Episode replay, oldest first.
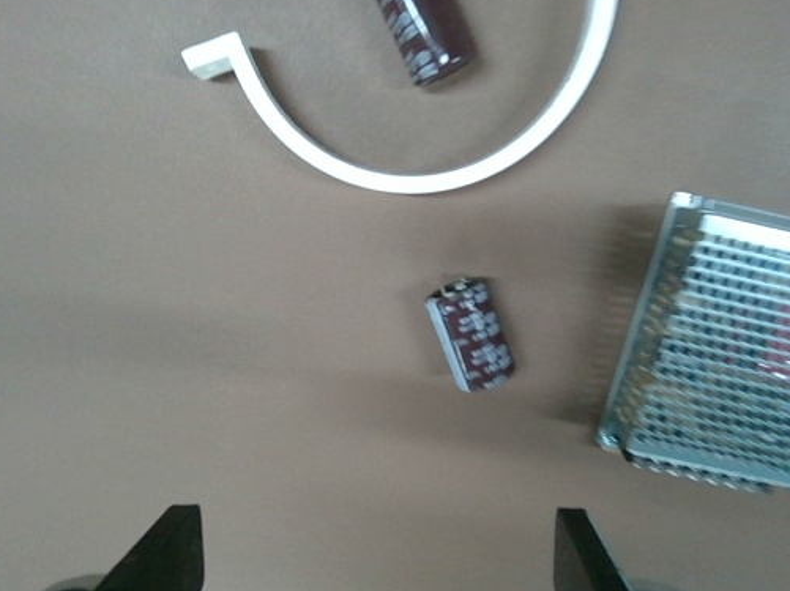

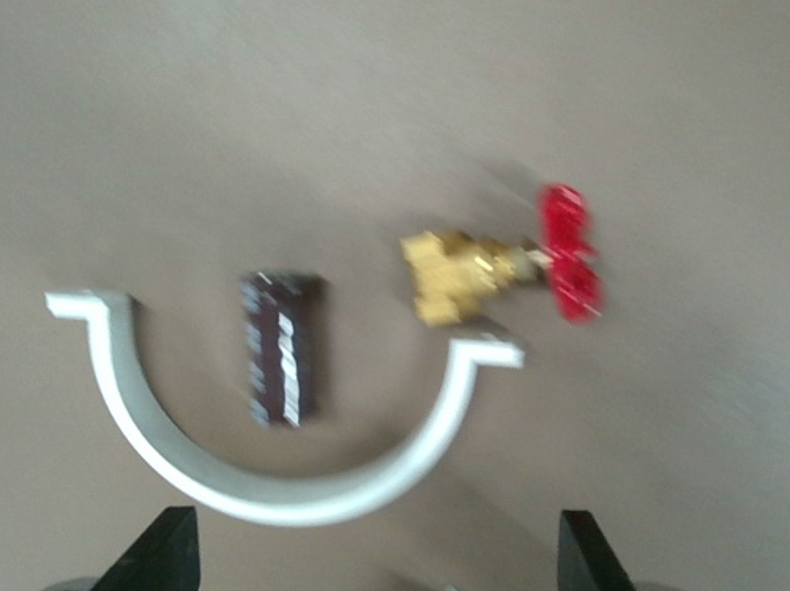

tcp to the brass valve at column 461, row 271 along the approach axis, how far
7.9 cm
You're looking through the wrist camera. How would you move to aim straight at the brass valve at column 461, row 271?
right by 2.7 cm, then up by 7.1 cm
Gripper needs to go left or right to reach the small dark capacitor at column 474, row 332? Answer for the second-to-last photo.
right
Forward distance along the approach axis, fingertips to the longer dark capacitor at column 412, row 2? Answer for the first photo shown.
9.3 cm
